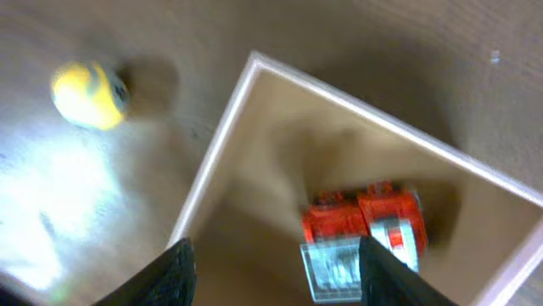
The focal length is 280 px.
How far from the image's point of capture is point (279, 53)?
0.252 meters

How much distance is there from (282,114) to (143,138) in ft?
0.489

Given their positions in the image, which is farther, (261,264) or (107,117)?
(261,264)

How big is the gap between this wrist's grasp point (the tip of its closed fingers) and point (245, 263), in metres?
0.208

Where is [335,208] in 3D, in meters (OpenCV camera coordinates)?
(0.054, 0.046, 0.225)

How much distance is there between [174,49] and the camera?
10.56 inches

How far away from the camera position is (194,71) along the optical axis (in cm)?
26.8

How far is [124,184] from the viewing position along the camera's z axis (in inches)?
11.80

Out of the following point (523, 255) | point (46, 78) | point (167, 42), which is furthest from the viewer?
point (46, 78)

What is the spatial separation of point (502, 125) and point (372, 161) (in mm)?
110

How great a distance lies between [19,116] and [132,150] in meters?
0.145

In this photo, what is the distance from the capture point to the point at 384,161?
24.9cm

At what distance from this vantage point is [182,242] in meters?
0.086

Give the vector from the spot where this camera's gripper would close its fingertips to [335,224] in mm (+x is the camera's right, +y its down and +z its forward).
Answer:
(51, 21, 117)

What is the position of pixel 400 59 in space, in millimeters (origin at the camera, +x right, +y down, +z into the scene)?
(113, -80, 235)

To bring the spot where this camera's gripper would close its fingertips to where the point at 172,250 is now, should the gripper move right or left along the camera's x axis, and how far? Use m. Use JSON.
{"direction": "left", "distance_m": 0.028}

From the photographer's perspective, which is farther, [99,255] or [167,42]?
[99,255]

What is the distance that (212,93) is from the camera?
0.269 metres

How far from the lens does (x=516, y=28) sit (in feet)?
0.717

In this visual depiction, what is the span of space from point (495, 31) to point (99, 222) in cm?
42.8

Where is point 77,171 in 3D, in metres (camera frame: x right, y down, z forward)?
(-0.216, 0.022, 0.308)

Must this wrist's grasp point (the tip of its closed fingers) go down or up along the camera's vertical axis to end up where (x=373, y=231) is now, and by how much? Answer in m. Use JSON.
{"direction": "down", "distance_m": 0.021}

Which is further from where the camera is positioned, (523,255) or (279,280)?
(279,280)

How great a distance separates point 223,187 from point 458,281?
20.4 cm

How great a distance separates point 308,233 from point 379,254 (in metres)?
0.138

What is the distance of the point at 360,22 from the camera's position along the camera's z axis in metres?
0.237

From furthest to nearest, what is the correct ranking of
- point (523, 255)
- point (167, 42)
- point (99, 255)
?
1. point (99, 255)
2. point (167, 42)
3. point (523, 255)
